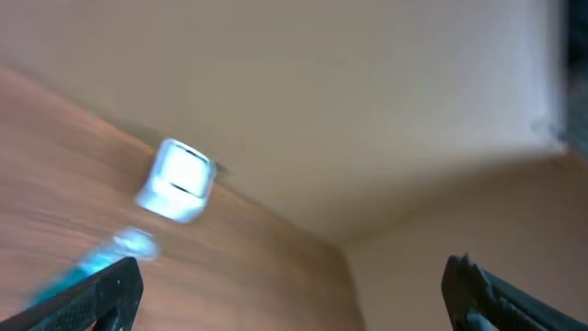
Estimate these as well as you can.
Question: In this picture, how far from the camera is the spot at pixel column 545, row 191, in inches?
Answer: 32.7 inches.

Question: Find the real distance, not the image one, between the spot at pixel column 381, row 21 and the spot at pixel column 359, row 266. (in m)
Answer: 0.865 meters.

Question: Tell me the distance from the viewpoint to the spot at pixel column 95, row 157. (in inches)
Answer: 20.3 inches.

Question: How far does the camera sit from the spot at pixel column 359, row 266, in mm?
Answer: 1107 millimeters.

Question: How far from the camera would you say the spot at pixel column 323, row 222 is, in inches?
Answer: 38.0 inches.

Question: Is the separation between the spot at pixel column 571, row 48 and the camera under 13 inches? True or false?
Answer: False.

